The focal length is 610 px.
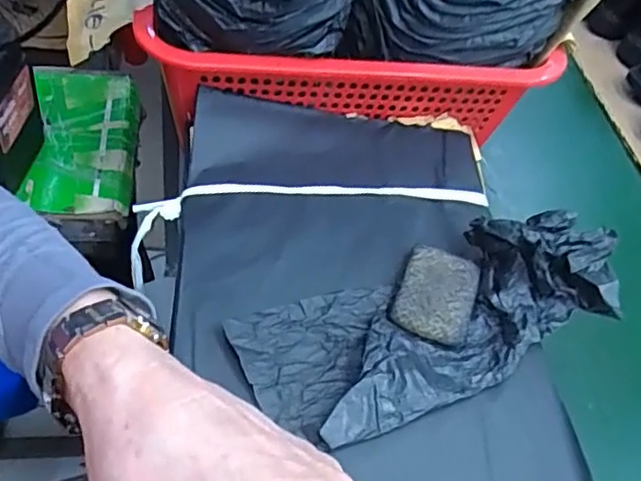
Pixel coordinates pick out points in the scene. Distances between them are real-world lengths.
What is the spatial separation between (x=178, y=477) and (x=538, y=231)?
1.052 feet

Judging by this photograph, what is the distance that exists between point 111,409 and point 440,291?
0.950 feet

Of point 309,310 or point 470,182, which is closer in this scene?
point 309,310

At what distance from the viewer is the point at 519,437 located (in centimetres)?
38.2

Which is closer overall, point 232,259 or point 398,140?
point 232,259

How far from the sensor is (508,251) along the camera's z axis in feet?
1.419

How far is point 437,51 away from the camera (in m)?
0.511

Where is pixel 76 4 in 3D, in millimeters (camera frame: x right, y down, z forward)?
(-231, -223, 558)

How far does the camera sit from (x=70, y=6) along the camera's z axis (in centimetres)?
55.5

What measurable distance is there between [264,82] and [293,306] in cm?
19.8

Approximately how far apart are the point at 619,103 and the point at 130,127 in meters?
0.655

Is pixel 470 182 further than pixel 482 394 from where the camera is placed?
Yes

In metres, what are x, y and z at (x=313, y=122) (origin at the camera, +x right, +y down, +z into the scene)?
(-0.006, -0.102, 0.525)

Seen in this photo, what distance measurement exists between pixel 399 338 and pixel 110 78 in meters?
0.595

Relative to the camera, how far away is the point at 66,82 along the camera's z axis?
2.581 feet

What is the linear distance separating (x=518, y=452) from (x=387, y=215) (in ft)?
0.630

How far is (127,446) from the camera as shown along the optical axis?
0.170 m

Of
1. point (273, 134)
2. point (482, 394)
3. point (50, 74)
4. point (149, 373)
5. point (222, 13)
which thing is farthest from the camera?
point (50, 74)

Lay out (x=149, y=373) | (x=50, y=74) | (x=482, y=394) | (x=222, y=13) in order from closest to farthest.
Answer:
(x=149, y=373), (x=482, y=394), (x=222, y=13), (x=50, y=74)

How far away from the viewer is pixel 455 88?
1.751 ft

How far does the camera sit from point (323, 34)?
0.470 m

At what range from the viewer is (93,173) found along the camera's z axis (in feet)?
2.283

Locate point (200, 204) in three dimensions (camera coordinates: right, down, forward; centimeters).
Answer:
(-9.1, -2.7, 45.7)
